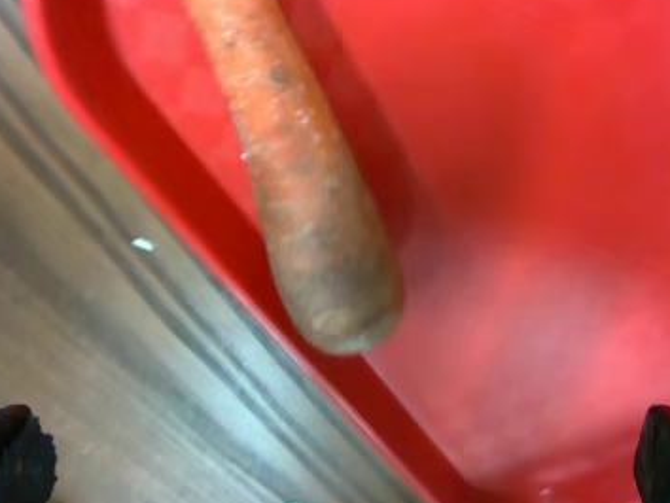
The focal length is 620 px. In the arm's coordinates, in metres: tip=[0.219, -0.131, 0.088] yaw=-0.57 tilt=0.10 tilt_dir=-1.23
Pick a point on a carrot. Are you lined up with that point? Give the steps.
Carrot: at (332, 258)
Going straight down, the gripper lands at: (318, 219)
Gap right in the image ≈ 0.003 m
Gap up in the image ≈ -0.011 m
Image right, in the arm's axes = (cos(yaw), sin(yaw)) = (cos(-0.57), sin(-0.57)) = (0.842, -0.540)
Image up, in the arm's axes = (-sin(yaw), cos(yaw)) = (0.540, 0.842)
Move = gap right · image right + gap up · image up = 0.003 · (0.842, -0.540) + (-0.011) · (0.540, 0.842) = (-0.003, -0.011) m
Target = tip + move = (0.219, -0.131) + (-0.003, -0.011) = (0.216, -0.142) m
Length of the move = √((-0.003)² + (-0.011)²) = 0.011 m
Lined up (within 0.02 m)? 0.011 < 0.02, so yes
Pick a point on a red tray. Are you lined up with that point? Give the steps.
Red tray: at (631, 59)
Going straight down, the gripper lands at: (318, 219)
Gap right in the image ≈ 0.090 m
Gap up in the image ≈ 0.033 m
Image right, in the arm's axes = (cos(yaw), sin(yaw)) = (cos(-0.57), sin(-0.57)) = (0.842, -0.540)
Image up, in the arm's axes = (-sin(yaw), cos(yaw)) = (0.540, 0.842)
Move = gap right · image right + gap up · image up = 0.090 · (0.842, -0.540) + 0.033 · (0.540, 0.842) = (0.094, -0.021) m
Target = tip + move = (0.219, -0.131) + (0.094, -0.021) = (0.313, -0.152) m
Length of the move = √(0.094² + (-0.021)²) = 0.096 m
Lined up (within 0.02 m)? 0.096 ≥ 0.02, so no
